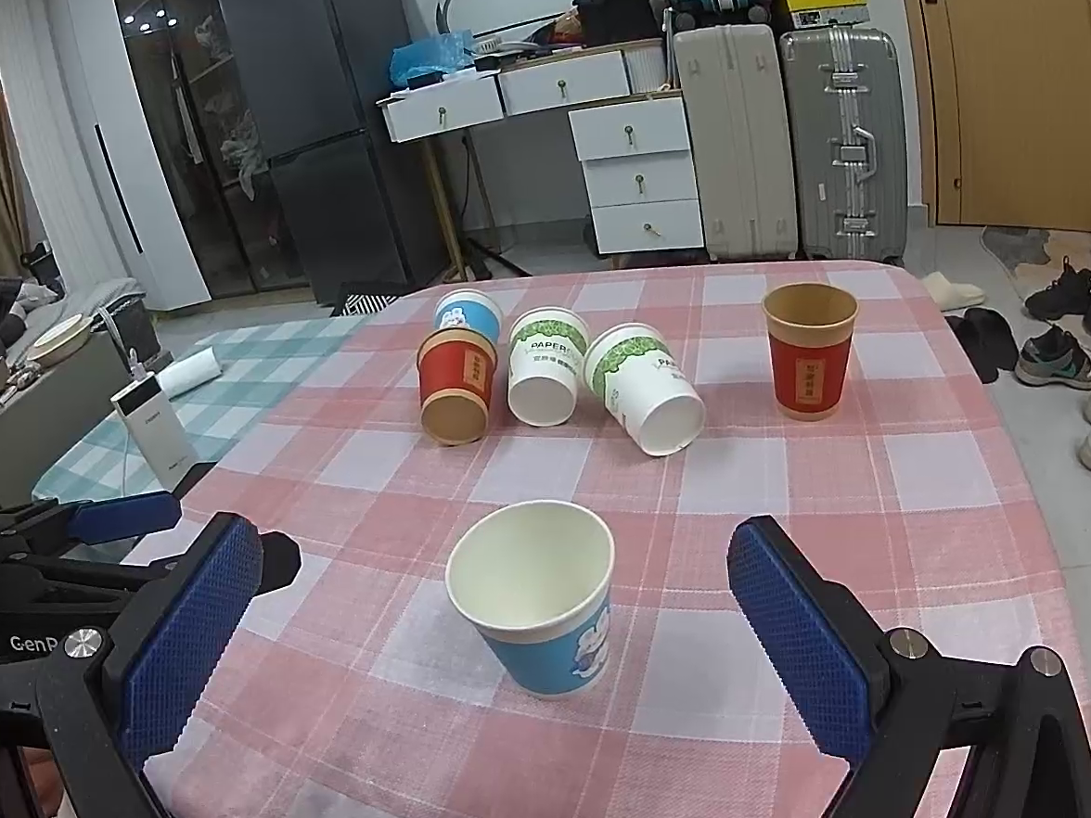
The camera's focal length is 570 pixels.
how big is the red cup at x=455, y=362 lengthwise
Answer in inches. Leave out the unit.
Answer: 4.0
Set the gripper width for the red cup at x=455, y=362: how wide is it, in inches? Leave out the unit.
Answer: 2.3
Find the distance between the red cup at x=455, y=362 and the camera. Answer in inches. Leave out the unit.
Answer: 18.8
